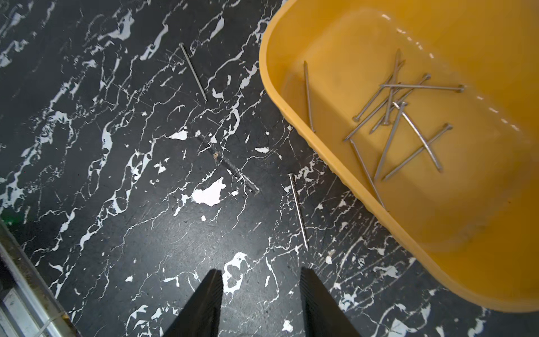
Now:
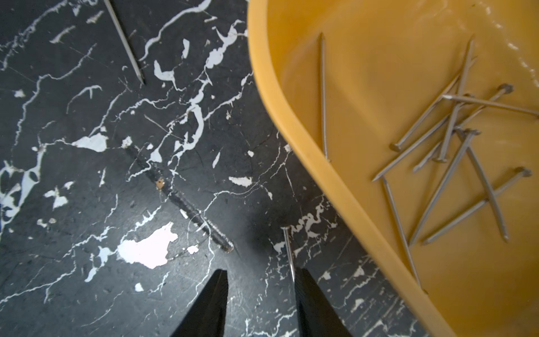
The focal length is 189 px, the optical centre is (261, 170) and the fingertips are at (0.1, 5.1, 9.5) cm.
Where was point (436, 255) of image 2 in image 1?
[394, 187]
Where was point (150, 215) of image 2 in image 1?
[210, 173]
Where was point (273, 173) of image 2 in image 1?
[281, 144]
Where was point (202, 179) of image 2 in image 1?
[239, 150]
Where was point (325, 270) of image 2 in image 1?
[318, 202]
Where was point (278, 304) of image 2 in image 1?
[289, 227]
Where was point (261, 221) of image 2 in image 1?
[275, 173]
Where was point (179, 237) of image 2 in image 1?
[227, 186]
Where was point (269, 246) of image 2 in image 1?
[281, 189]
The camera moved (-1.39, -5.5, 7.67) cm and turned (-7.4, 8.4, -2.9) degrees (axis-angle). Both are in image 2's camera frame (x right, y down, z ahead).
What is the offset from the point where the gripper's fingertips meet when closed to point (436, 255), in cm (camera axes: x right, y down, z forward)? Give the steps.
Match in image 1: (394, 187)
Lens distortion: small
With the camera's turn undone = (394, 187) rotated by (7.4, -8.4, 2.9) degrees = (355, 168)
Parallax in y = 168 − 255 = -87 px
Pixels from centre = 168 − 170 = -2 px
Depth = (focal length × move down − pixels from centre × move ahead) ÷ parallax = (189 × (-5.5) − (-2) × 7.67) ÷ (-87) = (-1039.5 − (-15.34)) ÷ (-87) = -1024.16 ÷ (-87) = 11.8 cm
Right of the camera ≈ 11.0 cm
Down from the camera ≈ 4.9 cm
From the fingertips = (right, down, depth) − fingertips = (11.0, 4.9, 11.8) − (0.1, 5.1, 9.5) = (10.9, -0.2, 2.3) cm
Between the fingers? no
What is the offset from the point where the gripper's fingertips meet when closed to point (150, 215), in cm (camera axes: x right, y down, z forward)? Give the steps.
Match in image 1: (210, 173)
Lens distortion: small
With the camera's turn undone = (210, 173) rotated by (7.4, -8.4, 2.9) degrees = (179, 144)
Parallax in y = 144 − 215 = -71 px
Pixels from centre = 144 − 170 = -26 px
Depth = (focal length × move down − pixels from centre × move ahead) ÷ parallax = (189 × (-5.5) − (-26) × 7.67) ÷ (-71) = (-1039.5 − (-199.42)) ÷ (-71) = -840.08 ÷ (-71) = 11.8 cm
Right of the camera ≈ -6.9 cm
Down from the camera ≈ 2.6 cm
From the fingertips = (right, down, depth) − fingertips = (-6.9, 2.6, 11.8) − (0.1, 5.1, 9.5) = (-7.0, -2.5, 2.3) cm
Between the fingers? no
